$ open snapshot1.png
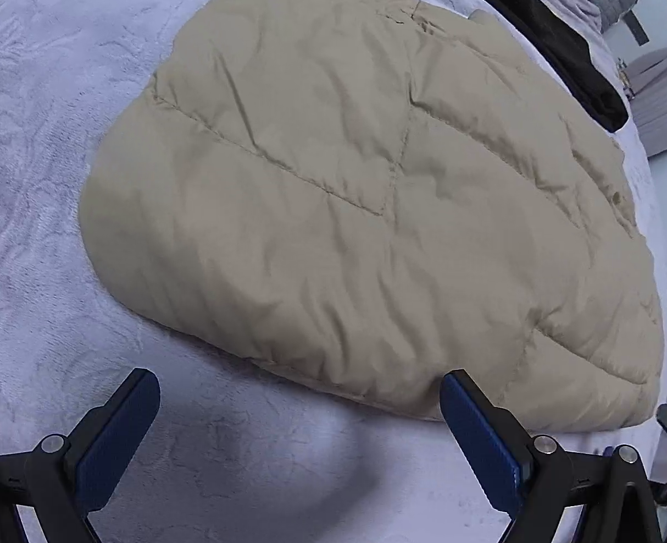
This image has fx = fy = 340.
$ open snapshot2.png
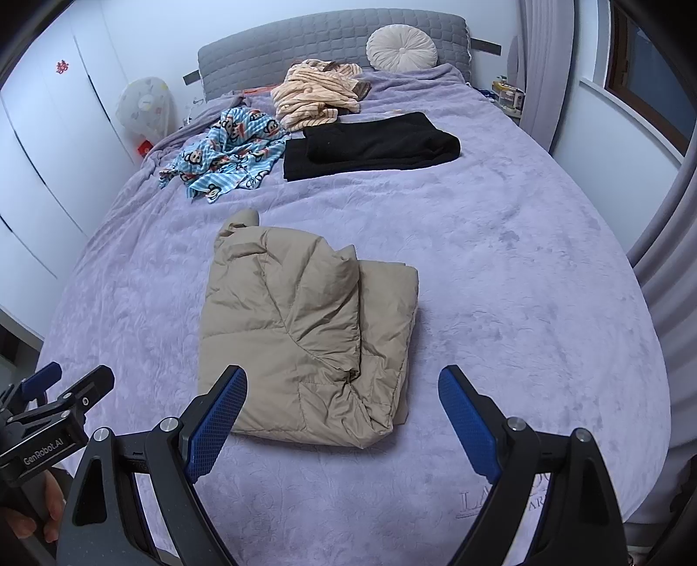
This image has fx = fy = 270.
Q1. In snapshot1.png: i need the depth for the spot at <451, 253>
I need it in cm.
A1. I'd estimate 13 centimetres.

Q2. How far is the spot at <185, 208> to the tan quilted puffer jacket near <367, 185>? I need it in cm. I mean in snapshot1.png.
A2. It's about 7 centimetres.

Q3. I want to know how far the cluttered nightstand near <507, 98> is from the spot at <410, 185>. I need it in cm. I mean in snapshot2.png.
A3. About 158 centimetres, straight-line.

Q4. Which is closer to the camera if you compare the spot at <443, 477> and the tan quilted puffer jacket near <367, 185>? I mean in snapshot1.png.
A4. Looks like the tan quilted puffer jacket near <367, 185>.

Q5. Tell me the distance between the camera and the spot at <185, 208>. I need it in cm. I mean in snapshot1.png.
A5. 10 centimetres from the camera.

